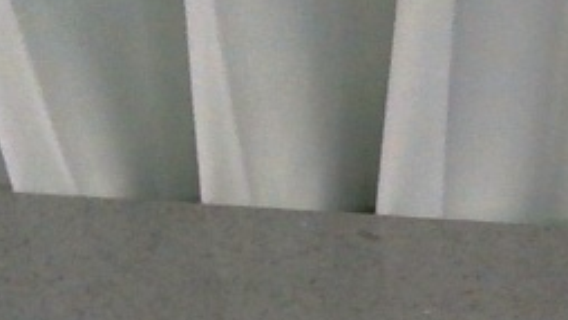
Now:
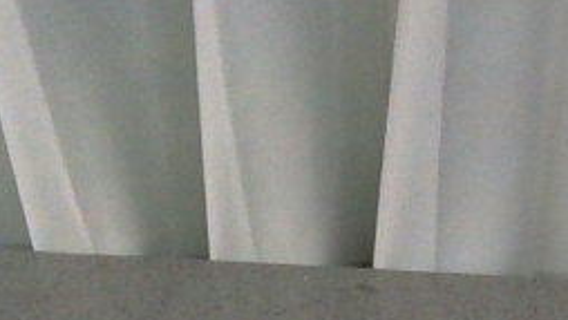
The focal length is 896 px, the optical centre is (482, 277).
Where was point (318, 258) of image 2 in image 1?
[317, 201]
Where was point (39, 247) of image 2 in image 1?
[18, 187]
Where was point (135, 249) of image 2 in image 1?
[121, 190]
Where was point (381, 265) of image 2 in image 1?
[384, 210]
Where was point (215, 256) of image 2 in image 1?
[207, 199]
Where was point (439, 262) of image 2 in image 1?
[447, 207]
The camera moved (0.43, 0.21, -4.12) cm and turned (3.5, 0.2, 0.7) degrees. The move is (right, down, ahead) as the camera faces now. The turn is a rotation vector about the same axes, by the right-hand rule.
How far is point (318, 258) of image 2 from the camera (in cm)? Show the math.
In image 1: (317, 201)
Lens distortion: small
With the camera's turn undone = (317, 201) rotated by (-3.5, -0.2, -0.7) degrees = (314, 258)
Shift in x = 314 - 318 = -4 px, too small to triangulate
Depth by eye ≈ 65.6 cm
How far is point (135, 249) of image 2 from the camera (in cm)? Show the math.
In image 1: (121, 190)
Lens distortion: small
With the camera's turn undone = (121, 190) rotated by (-3.5, -0.2, -0.7) degrees = (118, 249)
Shift in x = 118 - 135 = -17 px
Pixels from centre = 118 - 482 = -364 px
Depth = (focal length × move right - pixels from centre × move ahead) / shift = (896 × 0.43 - (-364) × (-4.12)) / (-17) = (385.28 - 1499.68) / (-17) = -1114.4 / (-17) = 65.6 cm
